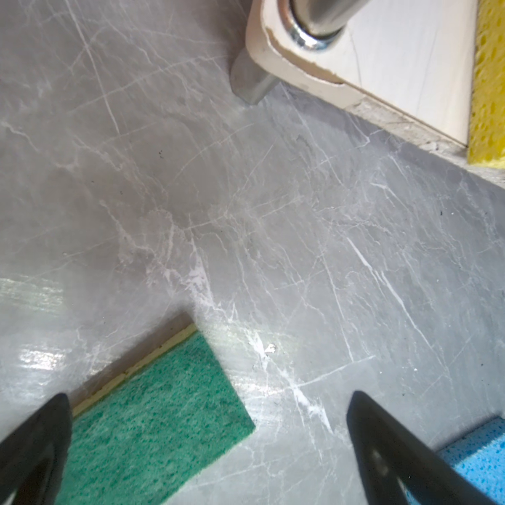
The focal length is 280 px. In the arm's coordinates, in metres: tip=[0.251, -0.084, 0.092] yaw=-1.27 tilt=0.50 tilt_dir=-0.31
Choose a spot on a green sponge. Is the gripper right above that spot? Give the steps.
Green sponge: at (151, 434)
Spot straight below the gripper: (176, 338)
Error right in the picture ≈ -0.014 m
Error up in the picture ≈ -0.046 m
Picture right, in the arm's axes = (cos(yaw), sin(yaw)) = (cos(-1.27), sin(-1.27)) = (0.296, -0.955)
Picture up, in the arm's axes = (-sin(yaw), cos(yaw)) = (0.955, 0.296)
Move = error right × picture right + error up × picture up = -0.014 × (0.296, -0.955) + (-0.046) × (0.955, 0.296) = (-0.048, 0.000) m
New position = tip + move = (0.251, -0.084) + (-0.048, 0.000) = (0.203, -0.084) m
Length of the move = √((-0.048)² + 0.000²) = 0.048 m
Lined up (within 0.02 m)? 0.048 ≥ 0.02, so no
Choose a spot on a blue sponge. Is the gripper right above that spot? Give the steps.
Blue sponge: at (482, 456)
Spot straight below the gripper: (176, 338)
Error right in the picture ≈ 0.262 m
Error up in the picture ≈ -0.126 m
Picture right, in the arm's axes = (cos(yaw), sin(yaw)) = (cos(-1.27), sin(-1.27)) = (0.296, -0.955)
Picture up, in the arm's axes = (-sin(yaw), cos(yaw)) = (0.955, 0.296)
Move = error right × picture right + error up × picture up = 0.262 × (0.296, -0.955) + (-0.126) × (0.955, 0.296) = (-0.043, -0.288) m
New position = tip + move = (0.251, -0.084) + (-0.043, -0.288) = (0.208, -0.372) m
Length of the move = √((-0.043)² + (-0.288)²) = 0.291 m
Lined up (within 0.02 m)? 0.291 ≥ 0.02, so no
